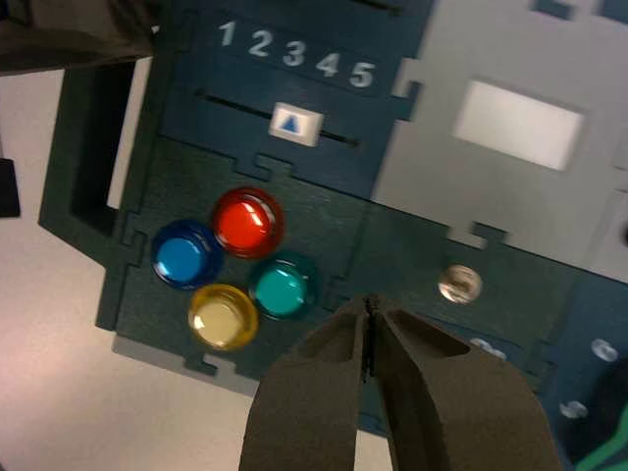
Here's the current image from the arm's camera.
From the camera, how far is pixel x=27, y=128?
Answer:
28.0 cm.
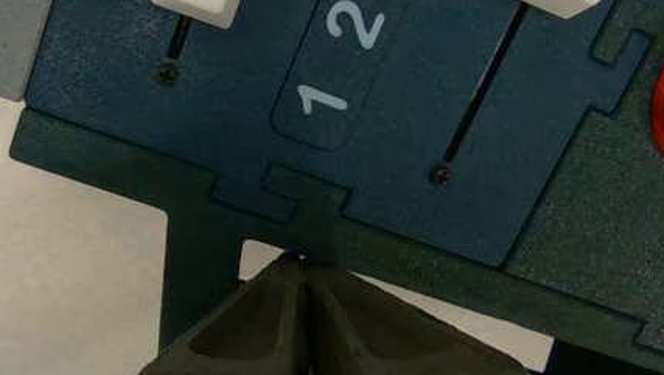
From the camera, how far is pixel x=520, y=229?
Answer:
14.2 cm.
